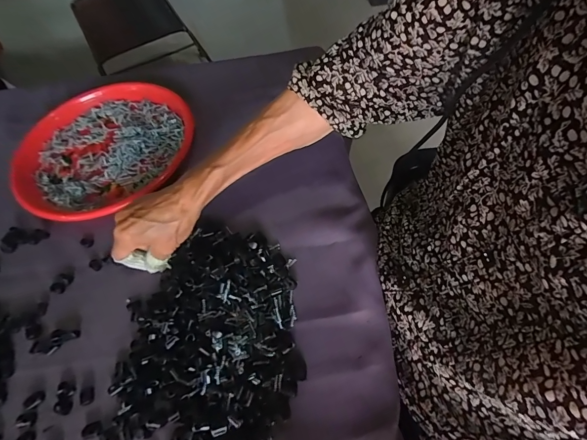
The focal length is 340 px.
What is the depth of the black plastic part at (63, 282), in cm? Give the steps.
Edge pixels: (71, 271), (52, 293)
Physical span ≈ 3.4 cm
Span in pixels = √((71 - 52)² + (293 - 271)²) = 29 px
Distance from the camera = focal length · physical span / span in pixels = 340 · 3.4 / 29 = 39.9 cm
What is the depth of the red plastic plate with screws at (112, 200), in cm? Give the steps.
Edge pixels: (15, 200), (188, 104)
Physical span ≈ 28.3 cm
Span in pixels = √((188 - 15)² + (200 - 104)²) = 198 px
Distance from the camera = focal length · physical span / span in pixels = 340 · 28.3 / 198 = 48.6 cm
